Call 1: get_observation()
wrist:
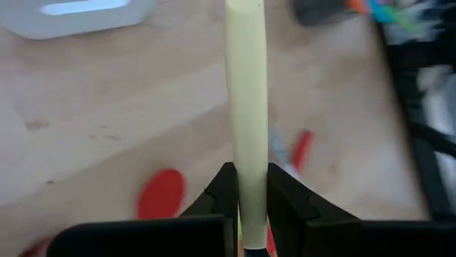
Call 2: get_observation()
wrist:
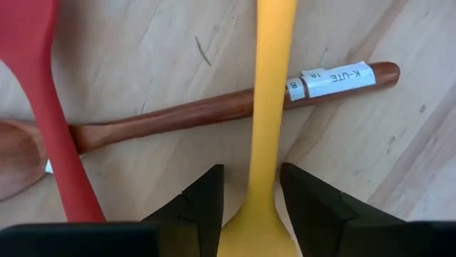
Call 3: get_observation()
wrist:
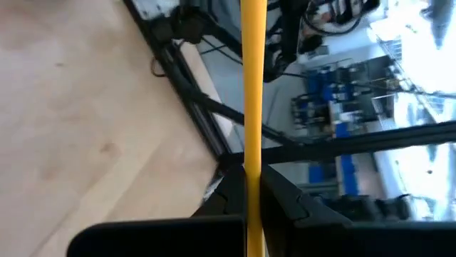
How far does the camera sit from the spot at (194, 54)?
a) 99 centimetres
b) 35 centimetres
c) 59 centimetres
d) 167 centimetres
c

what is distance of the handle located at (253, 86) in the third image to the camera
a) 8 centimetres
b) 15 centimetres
a

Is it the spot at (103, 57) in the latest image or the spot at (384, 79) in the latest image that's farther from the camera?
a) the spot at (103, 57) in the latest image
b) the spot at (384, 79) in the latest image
b

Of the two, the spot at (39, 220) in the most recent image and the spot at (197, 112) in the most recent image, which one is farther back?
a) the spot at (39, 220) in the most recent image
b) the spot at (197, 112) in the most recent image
b

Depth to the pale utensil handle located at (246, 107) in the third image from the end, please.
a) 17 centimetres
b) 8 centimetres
b

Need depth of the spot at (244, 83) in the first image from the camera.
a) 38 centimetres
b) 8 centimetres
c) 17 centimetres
b

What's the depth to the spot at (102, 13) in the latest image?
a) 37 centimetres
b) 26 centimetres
a

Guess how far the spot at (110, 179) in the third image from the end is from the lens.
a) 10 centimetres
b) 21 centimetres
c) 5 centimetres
b

